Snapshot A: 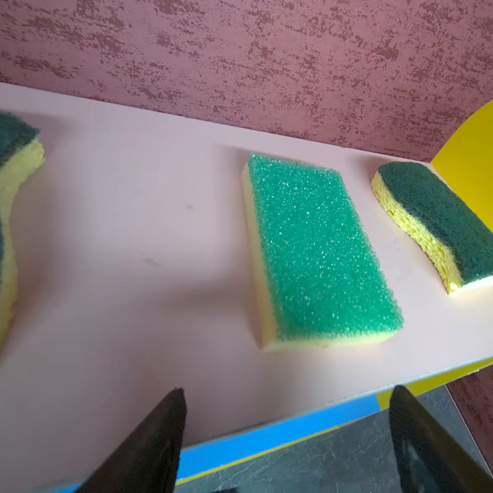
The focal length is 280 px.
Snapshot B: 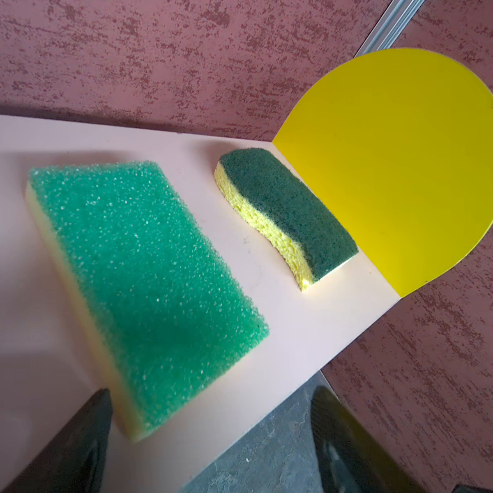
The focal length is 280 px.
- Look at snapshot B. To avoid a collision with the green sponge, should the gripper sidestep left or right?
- Right
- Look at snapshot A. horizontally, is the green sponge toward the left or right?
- Right
